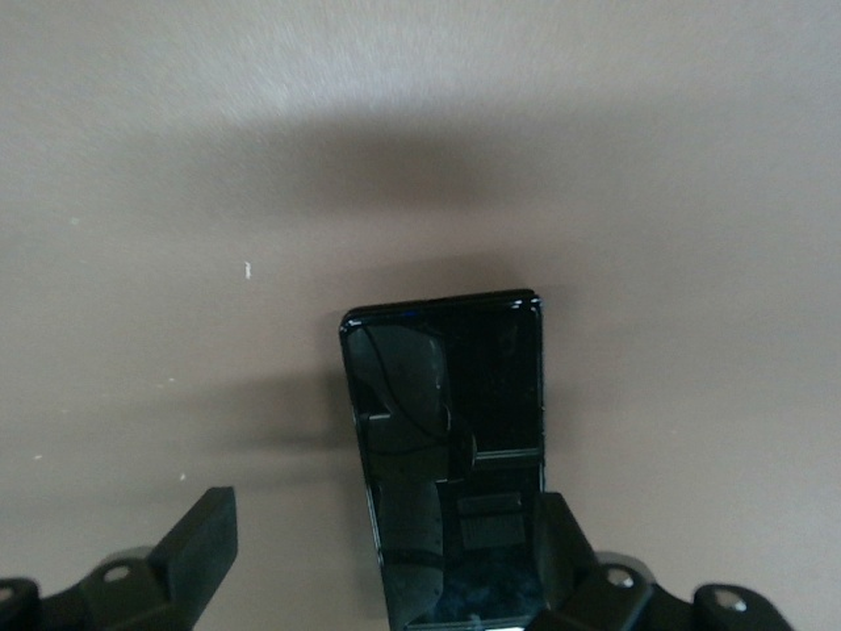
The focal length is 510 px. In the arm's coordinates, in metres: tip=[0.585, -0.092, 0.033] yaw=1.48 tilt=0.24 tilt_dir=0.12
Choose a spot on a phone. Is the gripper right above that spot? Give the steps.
Phone: at (447, 434)
Where the gripper would land: (390, 448)
Offset right in the image ≈ 0.022 m
Offset up in the image ≈ 0.006 m
Image right, in the arm's axes = (cos(yaw), sin(yaw)) = (cos(1.48), sin(1.48)) = (0.091, 0.996)
Image up, in the arm's axes = (-sin(yaw), cos(yaw)) = (-0.996, 0.091)
Move = offset right × image right + offset up × image up = 0.022 × (0.091, 0.996) + 0.006 × (-0.996, 0.091) = (-0.004, 0.022) m
Target = tip + move = (0.585, -0.092) + (-0.004, 0.022) = (0.581, -0.070) m
Distance to move = √((-0.004)² + 0.022²) = 0.022 m
Lined up (within 0.02 m)? 0.022 ≥ 0.02, so no
